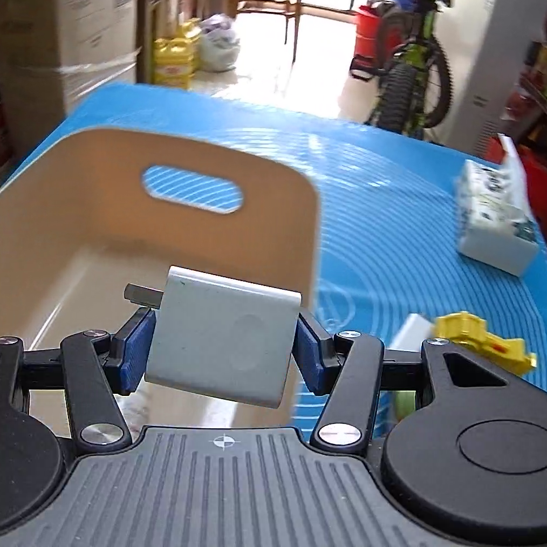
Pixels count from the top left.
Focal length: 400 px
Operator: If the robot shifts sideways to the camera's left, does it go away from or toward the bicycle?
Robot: Away from
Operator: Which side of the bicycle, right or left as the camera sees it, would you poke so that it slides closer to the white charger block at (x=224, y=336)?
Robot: Right
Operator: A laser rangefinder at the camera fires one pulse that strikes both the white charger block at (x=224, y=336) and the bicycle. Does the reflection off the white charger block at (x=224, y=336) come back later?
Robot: No
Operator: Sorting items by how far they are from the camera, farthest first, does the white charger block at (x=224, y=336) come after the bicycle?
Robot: Yes
